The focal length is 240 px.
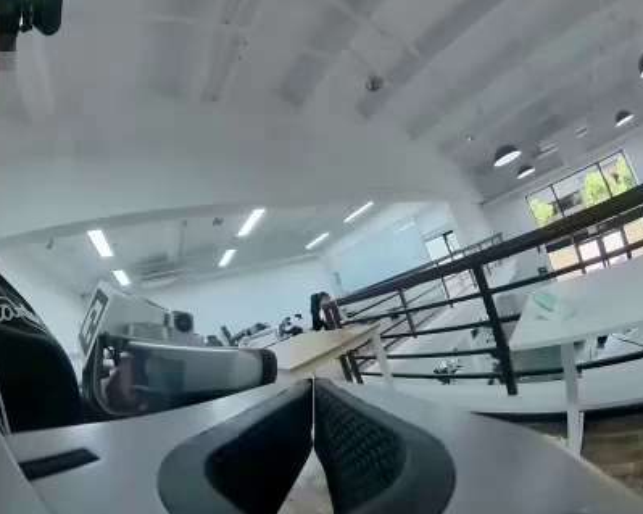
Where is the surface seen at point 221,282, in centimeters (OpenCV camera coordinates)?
(-264.7, 67.9, 612.0)

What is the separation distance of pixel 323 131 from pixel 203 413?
3819 millimetres

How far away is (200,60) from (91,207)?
168.9 cm

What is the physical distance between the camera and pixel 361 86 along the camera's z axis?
10.701 ft

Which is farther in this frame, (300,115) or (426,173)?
(426,173)

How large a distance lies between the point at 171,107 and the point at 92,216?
1443mm

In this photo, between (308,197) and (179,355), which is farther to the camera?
(308,197)

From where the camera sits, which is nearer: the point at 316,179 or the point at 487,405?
the point at 487,405

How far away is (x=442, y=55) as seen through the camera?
9.544 feet

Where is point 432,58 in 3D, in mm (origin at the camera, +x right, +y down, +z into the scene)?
(1643, -2906, 2837)

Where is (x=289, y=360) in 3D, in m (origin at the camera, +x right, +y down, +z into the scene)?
(-0.216, 0.698, 1.553)

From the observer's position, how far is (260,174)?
2627 millimetres

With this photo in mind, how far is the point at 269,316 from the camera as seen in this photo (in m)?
6.31

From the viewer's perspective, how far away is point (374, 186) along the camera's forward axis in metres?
3.84

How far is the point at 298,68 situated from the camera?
2.58m

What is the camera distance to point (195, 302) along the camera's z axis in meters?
5.74

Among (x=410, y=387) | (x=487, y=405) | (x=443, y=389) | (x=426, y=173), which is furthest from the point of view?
(x=426, y=173)

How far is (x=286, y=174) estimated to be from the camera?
2.85 meters

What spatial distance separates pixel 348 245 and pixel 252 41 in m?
5.19

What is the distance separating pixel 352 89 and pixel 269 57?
4.874 feet

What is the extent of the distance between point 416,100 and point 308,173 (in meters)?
2.67

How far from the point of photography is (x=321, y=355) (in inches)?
57.21

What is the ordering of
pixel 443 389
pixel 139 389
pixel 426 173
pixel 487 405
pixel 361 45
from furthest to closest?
pixel 426 173
pixel 361 45
pixel 443 389
pixel 487 405
pixel 139 389
